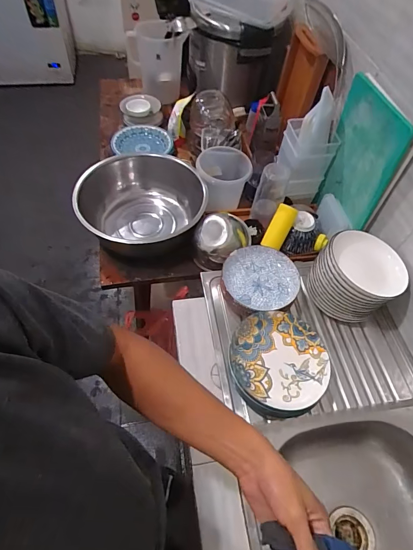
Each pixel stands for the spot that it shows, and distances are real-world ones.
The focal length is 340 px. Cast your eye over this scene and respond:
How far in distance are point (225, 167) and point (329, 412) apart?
0.801 m

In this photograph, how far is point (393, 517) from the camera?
0.767m

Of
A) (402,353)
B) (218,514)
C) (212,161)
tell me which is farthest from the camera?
(212,161)

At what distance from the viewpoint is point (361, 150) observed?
930mm

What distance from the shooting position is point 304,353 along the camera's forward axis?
0.783 m

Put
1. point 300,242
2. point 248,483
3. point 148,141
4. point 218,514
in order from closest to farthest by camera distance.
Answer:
1. point 248,483
2. point 218,514
3. point 300,242
4. point 148,141

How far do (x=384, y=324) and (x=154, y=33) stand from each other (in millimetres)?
1312

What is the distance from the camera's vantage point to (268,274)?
35.27 inches

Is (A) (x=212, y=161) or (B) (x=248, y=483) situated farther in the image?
(A) (x=212, y=161)

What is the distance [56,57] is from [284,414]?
8.622 feet

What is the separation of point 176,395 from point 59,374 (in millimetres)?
171

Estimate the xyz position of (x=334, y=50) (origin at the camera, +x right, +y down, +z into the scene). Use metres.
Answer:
(0.409, -0.717, 1.083)

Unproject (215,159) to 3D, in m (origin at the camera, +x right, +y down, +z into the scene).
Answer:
(0.030, -0.383, 1.124)

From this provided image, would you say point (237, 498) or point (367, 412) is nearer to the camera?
point (237, 498)

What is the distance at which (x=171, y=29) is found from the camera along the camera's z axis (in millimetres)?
1204

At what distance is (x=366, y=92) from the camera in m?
0.830

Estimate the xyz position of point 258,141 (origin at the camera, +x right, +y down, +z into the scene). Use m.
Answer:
(0.196, -0.508, 1.292)

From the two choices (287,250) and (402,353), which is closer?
(402,353)

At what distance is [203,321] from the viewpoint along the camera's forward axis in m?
0.879

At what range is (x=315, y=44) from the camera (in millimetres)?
1074

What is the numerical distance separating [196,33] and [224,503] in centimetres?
142.5

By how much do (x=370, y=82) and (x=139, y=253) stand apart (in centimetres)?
74.1

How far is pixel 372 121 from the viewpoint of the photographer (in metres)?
0.851
